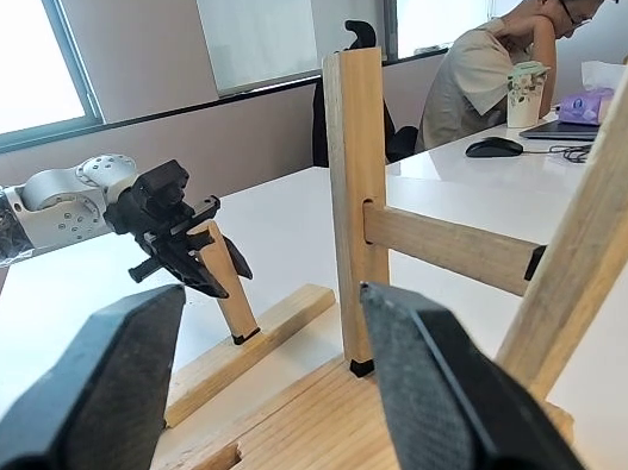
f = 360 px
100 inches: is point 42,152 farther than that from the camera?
No.
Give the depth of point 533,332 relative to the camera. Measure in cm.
15.6 centimetres.
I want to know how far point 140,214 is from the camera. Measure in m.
0.318 metres.
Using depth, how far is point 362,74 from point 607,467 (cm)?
25.2 centimetres.
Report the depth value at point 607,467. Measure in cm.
18.9 centimetres.
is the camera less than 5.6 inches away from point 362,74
No.
